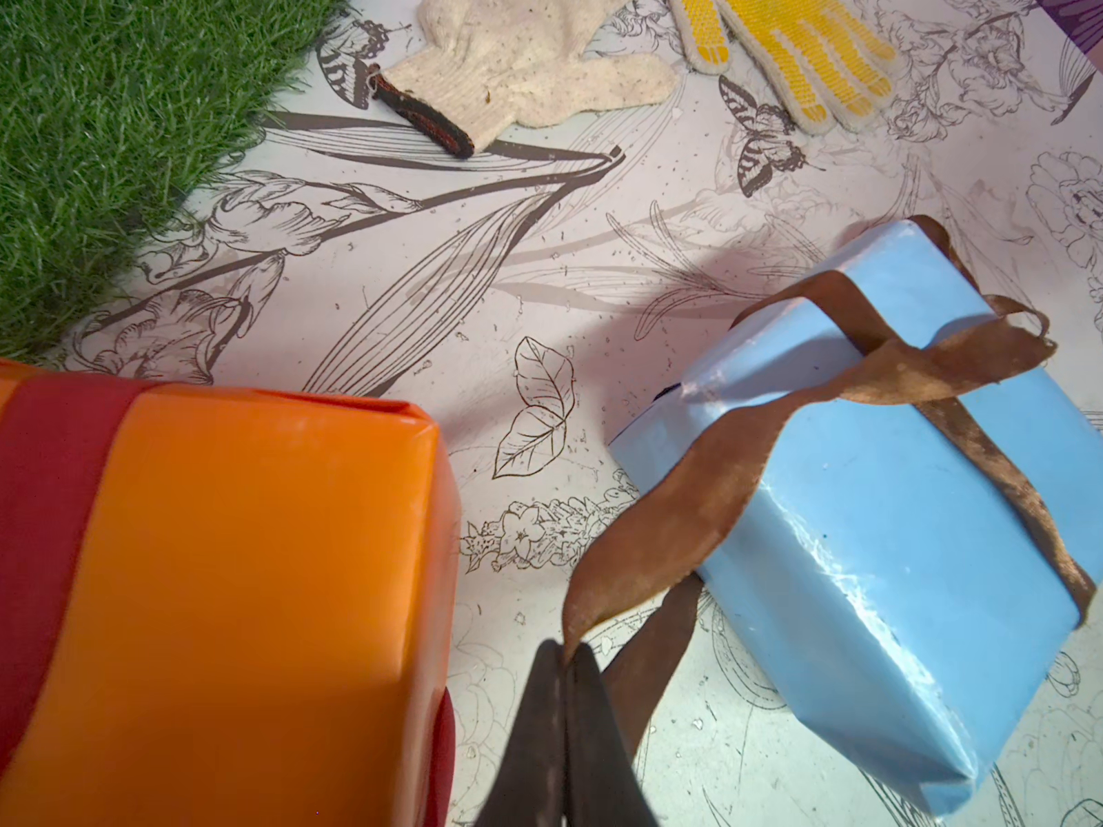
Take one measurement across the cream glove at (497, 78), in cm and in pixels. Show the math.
True span ≈ 18.0 cm
Opposite edges: (377, 78), (676, 78)
Apparent span = 676 − 377 = 299 px
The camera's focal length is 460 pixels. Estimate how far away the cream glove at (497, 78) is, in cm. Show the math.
Depth = focal length × true span / apparent span = 460 × 18.0 / 299 = 27.7 cm
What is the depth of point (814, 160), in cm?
30.3
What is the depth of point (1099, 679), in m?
0.226
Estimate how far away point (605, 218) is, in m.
0.259
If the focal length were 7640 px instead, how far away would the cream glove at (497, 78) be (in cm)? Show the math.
Depth = focal length × true span / apparent span = 7640 × 18.0 / 299 = 459.9 cm
